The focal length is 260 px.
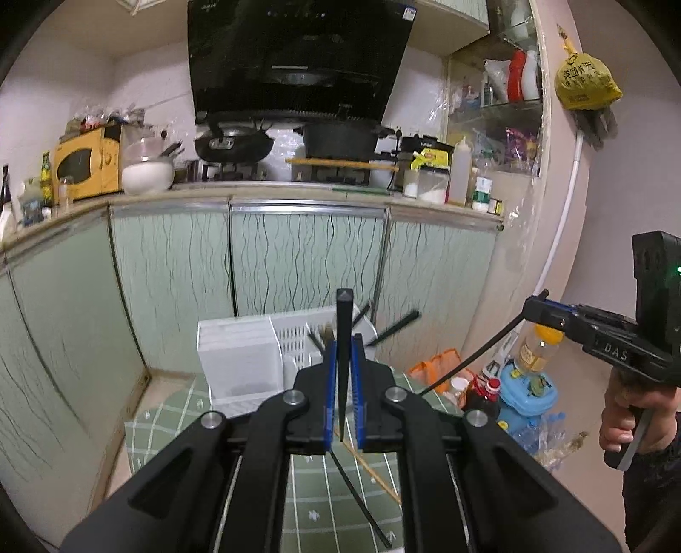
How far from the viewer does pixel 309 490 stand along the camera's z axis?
0.28 metres

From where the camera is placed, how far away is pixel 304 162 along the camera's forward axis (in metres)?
0.80

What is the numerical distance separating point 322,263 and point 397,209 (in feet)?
0.89

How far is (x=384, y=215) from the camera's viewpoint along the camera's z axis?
733 mm

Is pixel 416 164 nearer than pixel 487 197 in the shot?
No

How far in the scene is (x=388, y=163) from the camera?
1065 mm

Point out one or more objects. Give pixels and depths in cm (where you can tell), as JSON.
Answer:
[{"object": "white utensil holder", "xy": [241, 362], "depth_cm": 30.3}, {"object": "black chopstick", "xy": [362, 498], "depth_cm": 27.7}, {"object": "yellow microwave", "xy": [87, 166]}]

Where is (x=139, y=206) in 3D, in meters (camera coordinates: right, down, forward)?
(-0.613, -0.231, 0.598)

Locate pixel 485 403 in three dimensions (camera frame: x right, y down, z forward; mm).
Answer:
(452, 377, 668)

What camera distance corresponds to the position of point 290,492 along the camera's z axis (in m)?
0.27

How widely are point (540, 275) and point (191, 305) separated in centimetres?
117.1

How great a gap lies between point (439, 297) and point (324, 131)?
0.72m

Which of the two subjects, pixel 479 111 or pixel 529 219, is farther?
pixel 479 111

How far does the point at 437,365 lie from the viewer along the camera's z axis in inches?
33.55

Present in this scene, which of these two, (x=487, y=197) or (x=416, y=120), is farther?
(x=416, y=120)

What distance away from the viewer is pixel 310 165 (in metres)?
0.86

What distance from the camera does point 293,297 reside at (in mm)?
801

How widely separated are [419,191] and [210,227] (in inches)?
26.18
